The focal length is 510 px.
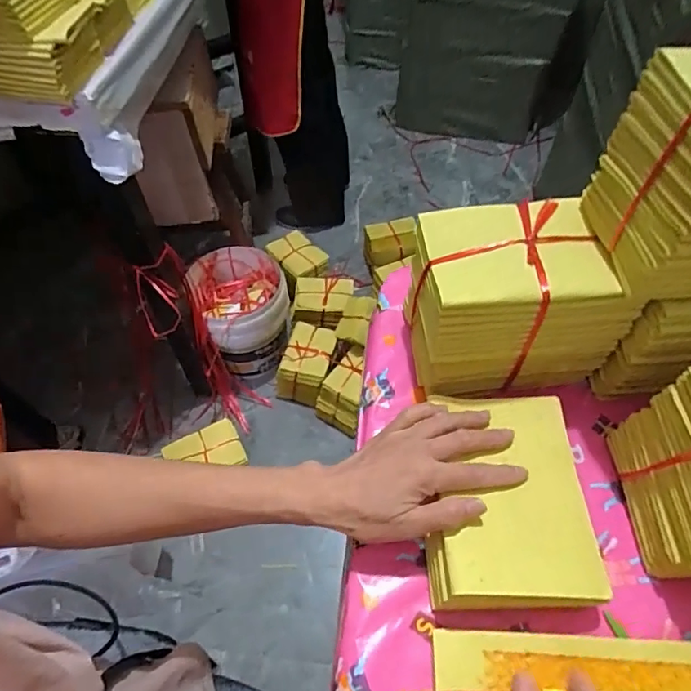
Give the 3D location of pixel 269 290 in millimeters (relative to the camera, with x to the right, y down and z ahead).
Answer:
(-194, -140, 1300)

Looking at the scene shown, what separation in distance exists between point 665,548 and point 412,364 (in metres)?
0.255

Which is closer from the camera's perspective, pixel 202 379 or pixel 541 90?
pixel 202 379

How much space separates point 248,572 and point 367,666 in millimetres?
809

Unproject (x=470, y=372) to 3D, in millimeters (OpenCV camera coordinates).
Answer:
(110, 24, 452)

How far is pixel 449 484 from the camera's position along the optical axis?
38.4 cm

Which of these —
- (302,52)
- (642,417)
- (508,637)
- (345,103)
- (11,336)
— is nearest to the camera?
(508,637)

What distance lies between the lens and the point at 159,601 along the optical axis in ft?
2.676

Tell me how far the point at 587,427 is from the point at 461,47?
154.4 centimetres

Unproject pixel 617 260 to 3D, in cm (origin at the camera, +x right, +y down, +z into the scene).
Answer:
(21.0, -6.5, 39.4)

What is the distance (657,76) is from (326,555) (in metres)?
1.003

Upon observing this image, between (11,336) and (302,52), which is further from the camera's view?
(302,52)

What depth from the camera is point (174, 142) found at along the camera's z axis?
1.090m

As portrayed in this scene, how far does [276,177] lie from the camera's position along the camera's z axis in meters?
1.768

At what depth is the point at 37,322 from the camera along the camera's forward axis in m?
1.327

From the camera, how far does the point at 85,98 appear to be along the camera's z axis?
0.703 meters

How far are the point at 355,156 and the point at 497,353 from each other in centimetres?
169.8

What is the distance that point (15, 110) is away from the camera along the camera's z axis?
70.6cm

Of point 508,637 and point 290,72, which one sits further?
point 290,72

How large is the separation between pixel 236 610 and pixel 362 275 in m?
0.956

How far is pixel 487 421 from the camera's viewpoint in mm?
431

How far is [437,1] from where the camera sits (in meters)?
1.505

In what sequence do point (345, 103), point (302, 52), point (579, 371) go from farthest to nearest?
point (345, 103)
point (302, 52)
point (579, 371)
